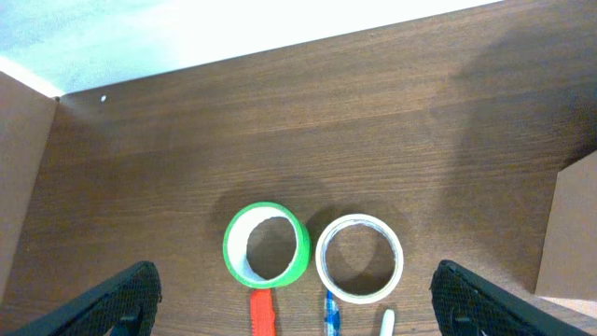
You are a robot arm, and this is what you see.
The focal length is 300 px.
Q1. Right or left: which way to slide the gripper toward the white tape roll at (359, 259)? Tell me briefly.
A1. Right, I think.

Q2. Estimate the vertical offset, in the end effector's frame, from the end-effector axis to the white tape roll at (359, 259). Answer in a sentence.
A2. Move the gripper 17.0 cm down.

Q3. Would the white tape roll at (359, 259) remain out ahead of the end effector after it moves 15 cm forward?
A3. yes

